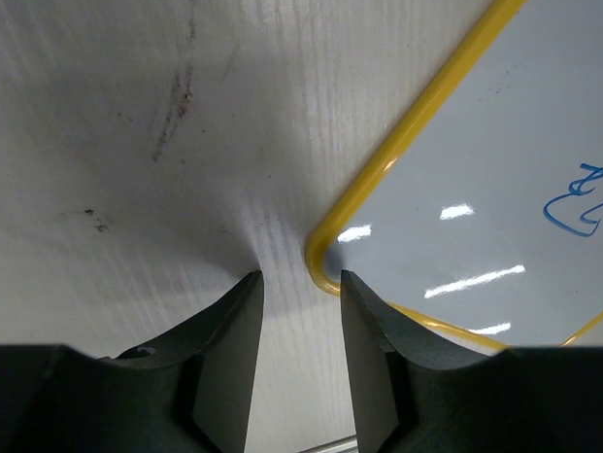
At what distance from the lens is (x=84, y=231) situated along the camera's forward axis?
0.12m

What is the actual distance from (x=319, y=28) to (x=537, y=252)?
15.5 cm

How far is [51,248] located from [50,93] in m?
0.05

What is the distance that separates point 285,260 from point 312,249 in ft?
0.04

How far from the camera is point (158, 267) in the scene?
0.14m

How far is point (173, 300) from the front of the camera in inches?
5.80

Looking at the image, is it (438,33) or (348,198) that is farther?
(348,198)

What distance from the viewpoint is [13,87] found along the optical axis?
94 mm

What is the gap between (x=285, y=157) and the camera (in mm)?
124

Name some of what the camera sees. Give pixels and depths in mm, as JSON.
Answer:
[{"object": "board", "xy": [477, 181], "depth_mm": 149}]

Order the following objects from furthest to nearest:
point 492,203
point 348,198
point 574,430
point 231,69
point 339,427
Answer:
point 339,427, point 492,203, point 348,198, point 231,69, point 574,430

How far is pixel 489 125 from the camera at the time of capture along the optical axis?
0.446 ft

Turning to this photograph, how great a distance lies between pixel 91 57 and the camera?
0.10 m

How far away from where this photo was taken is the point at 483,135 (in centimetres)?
13.7

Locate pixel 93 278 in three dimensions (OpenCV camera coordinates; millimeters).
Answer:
(-73, 18, 132)

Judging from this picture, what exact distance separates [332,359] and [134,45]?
0.16 meters

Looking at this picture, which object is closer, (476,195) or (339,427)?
(476,195)

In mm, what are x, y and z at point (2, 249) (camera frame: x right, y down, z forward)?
(-93, 7, 118)
